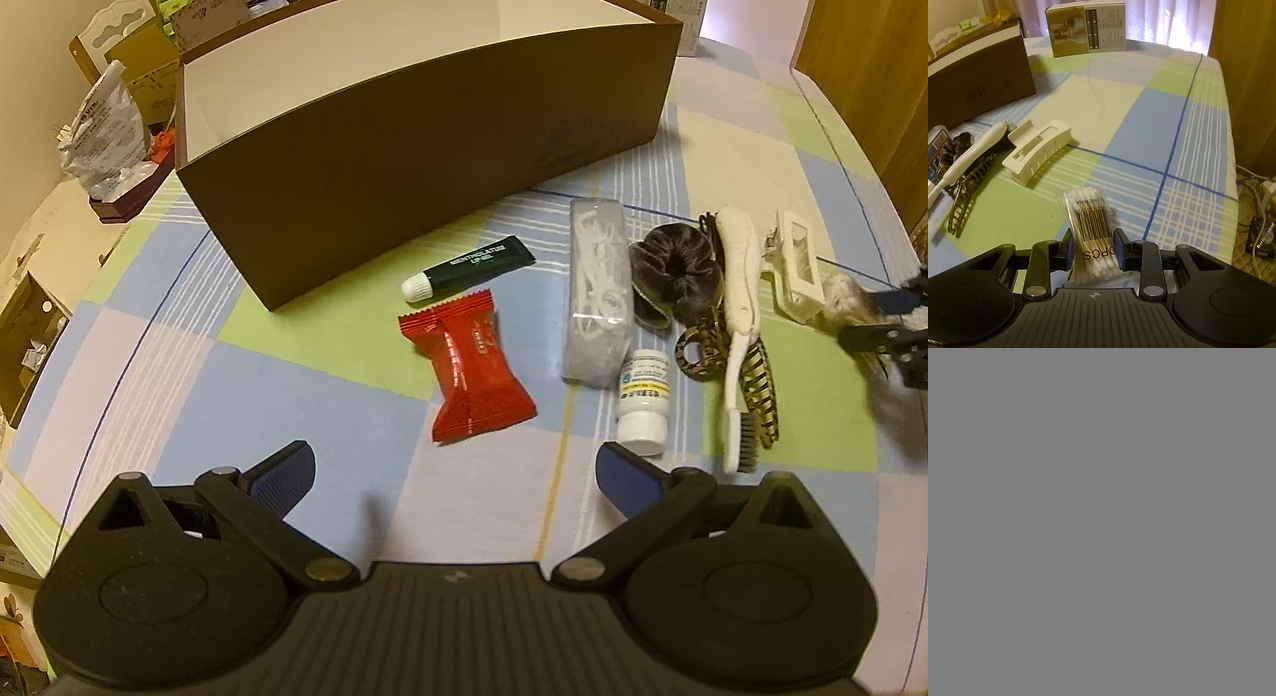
distance camera to the white brush at (961, 163): 18.6 centimeters
camera depth of the checked tablecloth at (1148, 107): 28.7 centimeters
Distance (the spot at pixel (1178, 191), the spot at pixel (1169, 101)): 16.9 centimeters
d_depth(the spot at pixel (1216, 52), the spot at pixel (1178, 191)): 21.6 centimeters
the spot at pixel (997, 76) distance from viewpoint: 27.1 centimeters
the spot at pixel (1146, 175) distance from viewpoint: 21.5 centimeters
